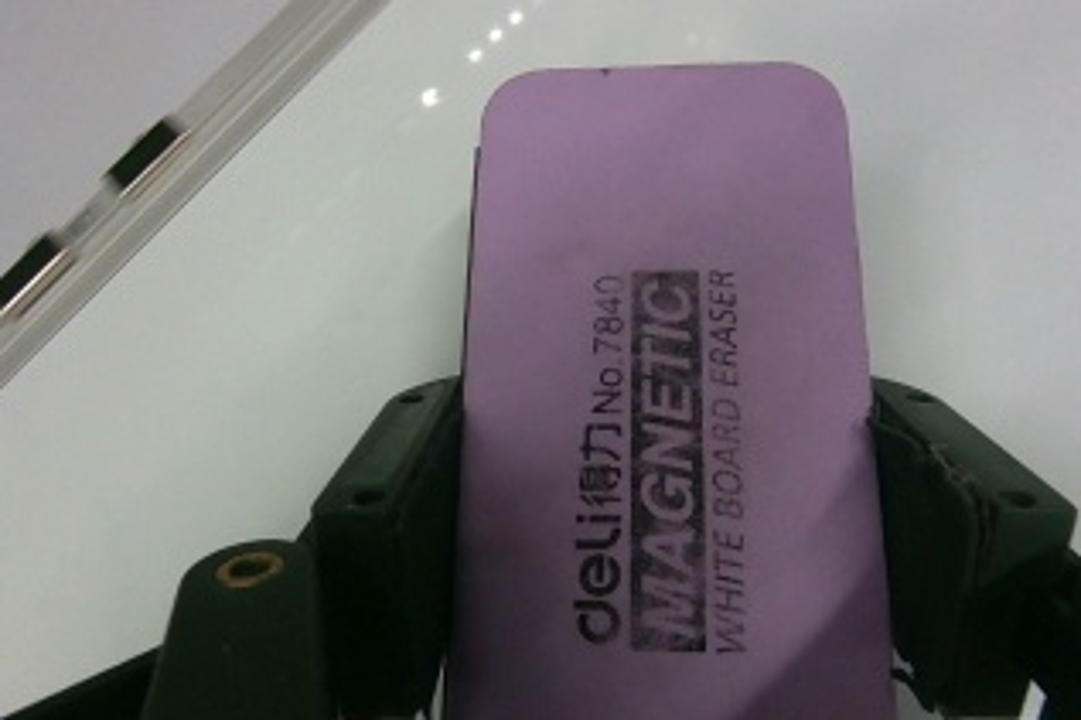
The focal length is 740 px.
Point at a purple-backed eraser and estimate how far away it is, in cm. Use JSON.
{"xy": [670, 687], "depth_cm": 7.6}
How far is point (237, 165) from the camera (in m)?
0.154
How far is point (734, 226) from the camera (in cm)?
8.9
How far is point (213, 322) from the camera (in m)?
0.146
